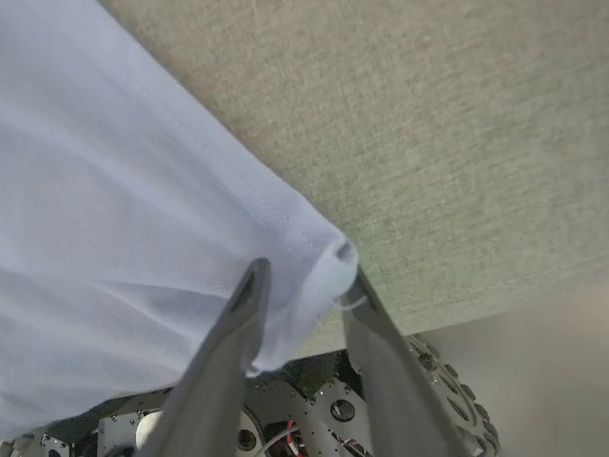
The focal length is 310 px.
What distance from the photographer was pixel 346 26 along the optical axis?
94 mm

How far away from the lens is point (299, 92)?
10.0 cm

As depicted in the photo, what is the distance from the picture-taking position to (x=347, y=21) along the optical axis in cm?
9.3

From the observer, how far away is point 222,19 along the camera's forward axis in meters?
0.099

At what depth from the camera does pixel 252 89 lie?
0.331 ft

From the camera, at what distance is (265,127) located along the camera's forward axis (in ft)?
0.336
